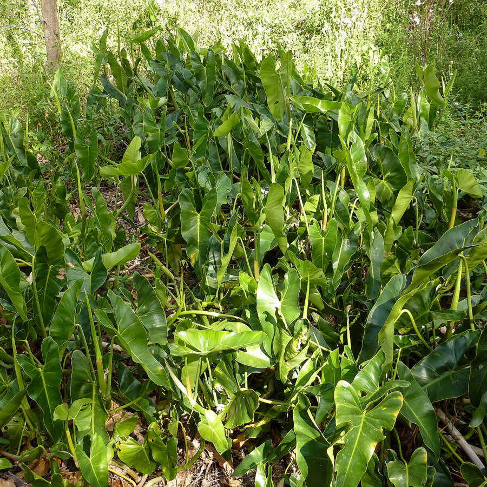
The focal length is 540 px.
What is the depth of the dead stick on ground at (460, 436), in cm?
136.3
